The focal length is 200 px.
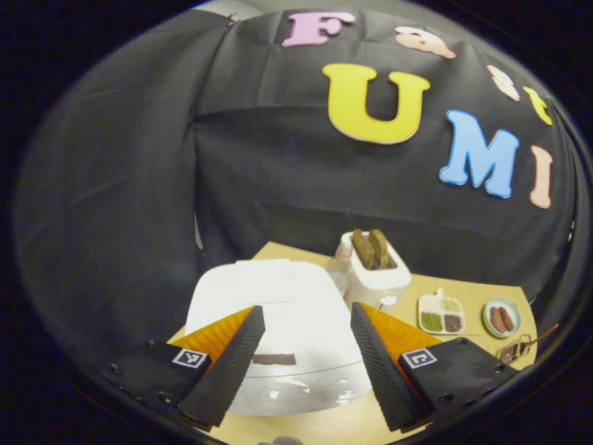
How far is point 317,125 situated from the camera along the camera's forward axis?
22.10 inches

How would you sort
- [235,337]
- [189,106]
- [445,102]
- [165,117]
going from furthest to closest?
1. [189,106]
2. [165,117]
3. [445,102]
4. [235,337]

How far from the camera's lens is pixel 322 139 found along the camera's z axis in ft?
1.89

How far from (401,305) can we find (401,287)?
17.3 centimetres

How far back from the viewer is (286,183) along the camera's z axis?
658 millimetres

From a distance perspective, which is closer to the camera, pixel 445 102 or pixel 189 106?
pixel 445 102

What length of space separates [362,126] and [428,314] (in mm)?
667

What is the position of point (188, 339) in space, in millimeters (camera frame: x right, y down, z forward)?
(-66, 78, 85)

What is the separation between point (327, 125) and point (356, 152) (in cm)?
13.6

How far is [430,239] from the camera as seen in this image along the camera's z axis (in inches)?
24.12

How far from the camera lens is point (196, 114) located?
2.014ft

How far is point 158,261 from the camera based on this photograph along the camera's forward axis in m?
0.64

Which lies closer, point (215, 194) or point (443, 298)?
point (443, 298)

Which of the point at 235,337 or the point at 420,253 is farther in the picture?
the point at 420,253

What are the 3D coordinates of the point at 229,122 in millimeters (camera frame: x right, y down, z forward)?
(-251, -418, 609)

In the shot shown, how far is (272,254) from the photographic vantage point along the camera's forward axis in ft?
2.31

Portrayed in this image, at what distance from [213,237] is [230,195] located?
9.62 inches

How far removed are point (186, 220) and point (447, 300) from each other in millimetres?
1034

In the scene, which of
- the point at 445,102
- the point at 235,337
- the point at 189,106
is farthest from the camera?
the point at 189,106

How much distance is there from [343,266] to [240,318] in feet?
1.06

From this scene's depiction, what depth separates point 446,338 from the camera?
0.32 meters

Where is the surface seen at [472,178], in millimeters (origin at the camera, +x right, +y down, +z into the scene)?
(605, -179, 460)

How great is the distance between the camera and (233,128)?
61.6 centimetres
